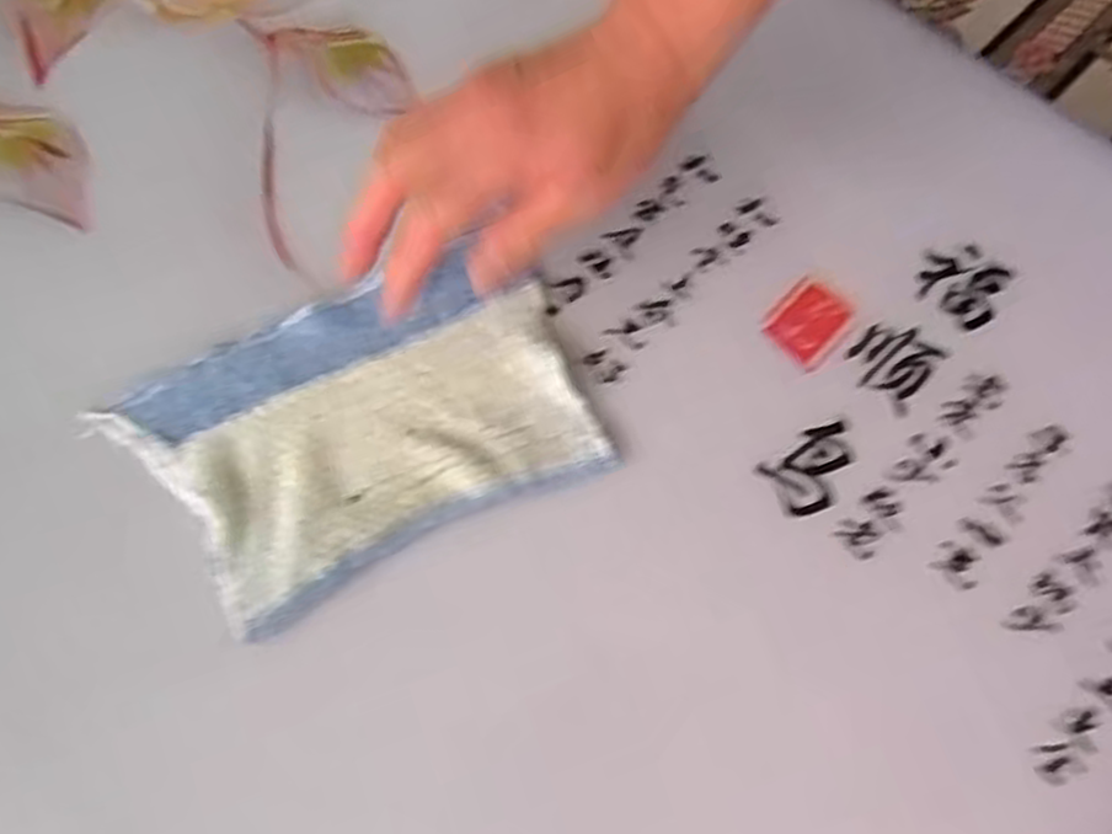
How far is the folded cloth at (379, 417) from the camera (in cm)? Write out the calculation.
Edge pixels: (162, 485), (543, 291)
True span ≈ 18.4 cm
Span in pixels = √((543 − 162)² + (485 − 291)²) = 428 px
Focal length ≈ 960 px
Depth = focal length × true span / span in pixels = 960 × 18.4 / 428 = 41.3 cm
